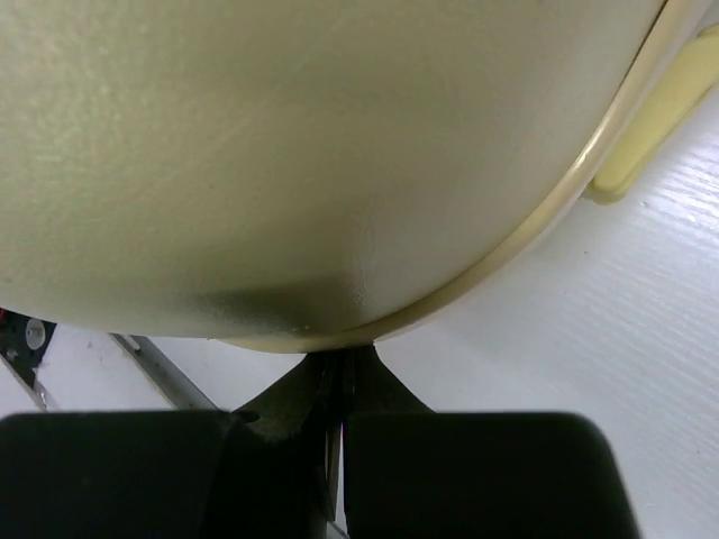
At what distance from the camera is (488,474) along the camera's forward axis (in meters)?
0.031

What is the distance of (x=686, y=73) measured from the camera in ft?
0.535

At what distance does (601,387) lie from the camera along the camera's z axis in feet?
0.649

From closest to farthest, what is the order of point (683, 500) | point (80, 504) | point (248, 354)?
1. point (80, 504)
2. point (683, 500)
3. point (248, 354)

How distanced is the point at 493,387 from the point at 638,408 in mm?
62

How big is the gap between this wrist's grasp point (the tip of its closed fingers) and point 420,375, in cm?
10.2

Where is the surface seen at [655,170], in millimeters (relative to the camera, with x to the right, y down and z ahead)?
(130, -45, 194)

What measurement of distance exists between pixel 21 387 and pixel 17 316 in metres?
0.069

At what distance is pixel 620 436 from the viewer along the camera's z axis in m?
0.193

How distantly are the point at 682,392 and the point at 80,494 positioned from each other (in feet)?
0.724

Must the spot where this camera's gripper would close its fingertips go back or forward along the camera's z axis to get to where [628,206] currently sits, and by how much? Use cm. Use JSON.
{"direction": "forward", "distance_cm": 4.9}

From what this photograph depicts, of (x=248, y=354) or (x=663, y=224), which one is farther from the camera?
(x=248, y=354)

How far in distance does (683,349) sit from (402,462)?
0.670 ft

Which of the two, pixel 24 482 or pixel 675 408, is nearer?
pixel 24 482

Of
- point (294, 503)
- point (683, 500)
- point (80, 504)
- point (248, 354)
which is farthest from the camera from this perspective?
point (248, 354)

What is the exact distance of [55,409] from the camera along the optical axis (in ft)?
1.265

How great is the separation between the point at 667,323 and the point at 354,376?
0.162 meters

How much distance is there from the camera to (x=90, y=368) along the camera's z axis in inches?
14.31

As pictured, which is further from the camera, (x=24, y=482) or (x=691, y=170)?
(x=691, y=170)

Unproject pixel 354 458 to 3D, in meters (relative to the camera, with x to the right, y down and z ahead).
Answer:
(-0.001, 0.013, 0.031)

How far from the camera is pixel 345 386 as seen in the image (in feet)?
0.295

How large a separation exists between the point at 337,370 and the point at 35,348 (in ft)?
1.385

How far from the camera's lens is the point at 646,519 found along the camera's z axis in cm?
18.7

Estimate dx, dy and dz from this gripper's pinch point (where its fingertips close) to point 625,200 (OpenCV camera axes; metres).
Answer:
(0.124, -0.052, 0.050)

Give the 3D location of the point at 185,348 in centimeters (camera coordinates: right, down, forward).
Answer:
(-12.7, 5.5, 31.9)

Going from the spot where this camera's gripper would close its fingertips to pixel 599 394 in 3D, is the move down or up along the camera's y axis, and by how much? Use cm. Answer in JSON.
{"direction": "down", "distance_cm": 3.6}

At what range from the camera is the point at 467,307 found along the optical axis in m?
0.229
